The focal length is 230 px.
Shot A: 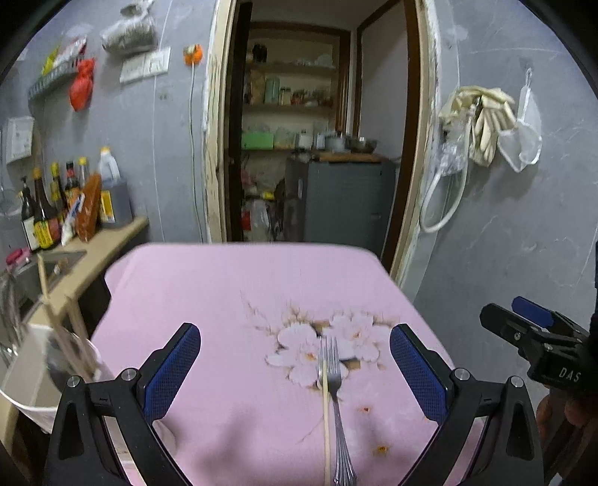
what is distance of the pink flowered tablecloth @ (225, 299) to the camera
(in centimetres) 33.5 centimetres
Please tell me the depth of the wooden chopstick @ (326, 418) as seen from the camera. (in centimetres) 18.4 centimetres
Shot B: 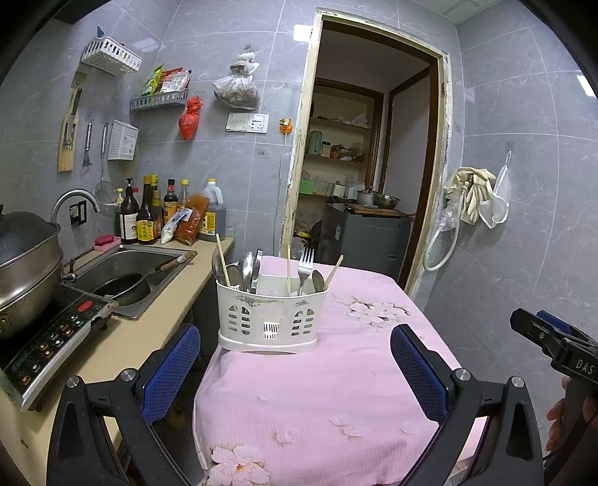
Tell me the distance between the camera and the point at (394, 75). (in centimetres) 150.8 centimetres
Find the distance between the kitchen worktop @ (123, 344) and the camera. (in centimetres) 31.2 centimetres
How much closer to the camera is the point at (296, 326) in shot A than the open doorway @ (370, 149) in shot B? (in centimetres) 172.5 centimetres
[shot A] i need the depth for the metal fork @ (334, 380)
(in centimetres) 22.7 centimetres
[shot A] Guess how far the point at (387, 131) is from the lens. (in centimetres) 112.2 centimetres
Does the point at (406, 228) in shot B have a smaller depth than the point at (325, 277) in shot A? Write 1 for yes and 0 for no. 0
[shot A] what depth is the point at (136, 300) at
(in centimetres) 28.8 centimetres
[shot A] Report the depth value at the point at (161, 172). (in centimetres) 57.5 centimetres
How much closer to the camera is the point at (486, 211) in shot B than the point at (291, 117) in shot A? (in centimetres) 103.9 centimetres
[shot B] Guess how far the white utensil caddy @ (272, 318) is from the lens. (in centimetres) 36.5 centimetres
